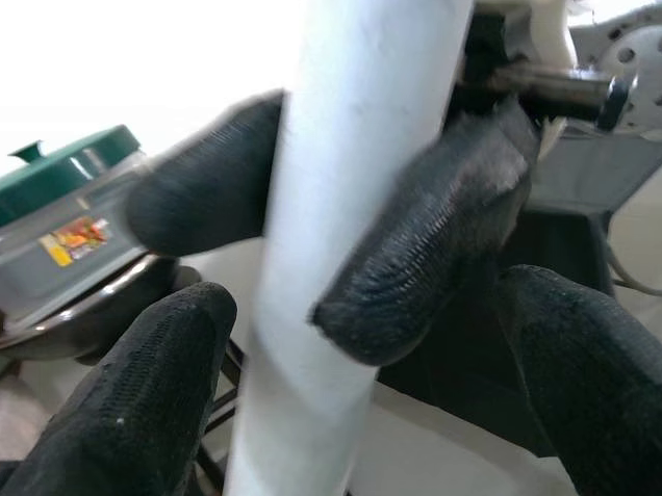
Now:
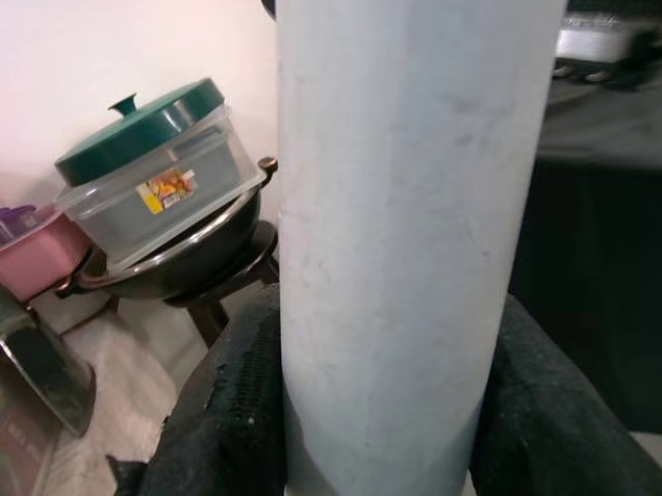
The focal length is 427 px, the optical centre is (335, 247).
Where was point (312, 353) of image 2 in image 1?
moved
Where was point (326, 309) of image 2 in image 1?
moved
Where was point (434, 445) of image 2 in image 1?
moved
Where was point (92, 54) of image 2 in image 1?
out of view
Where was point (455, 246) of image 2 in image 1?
moved
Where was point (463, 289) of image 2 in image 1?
moved
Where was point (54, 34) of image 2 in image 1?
out of view
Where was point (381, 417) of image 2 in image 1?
moved
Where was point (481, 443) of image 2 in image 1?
on the gripper
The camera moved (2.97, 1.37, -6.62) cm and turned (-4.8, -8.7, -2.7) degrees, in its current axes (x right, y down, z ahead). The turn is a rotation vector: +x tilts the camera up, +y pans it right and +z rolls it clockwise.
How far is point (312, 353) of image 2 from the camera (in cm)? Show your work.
In image 1: it moved, so can't triangulate
Depth: about 6.1 cm
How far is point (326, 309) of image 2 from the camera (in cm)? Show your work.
In image 1: it moved, so can't triangulate
Depth: about 5.8 cm
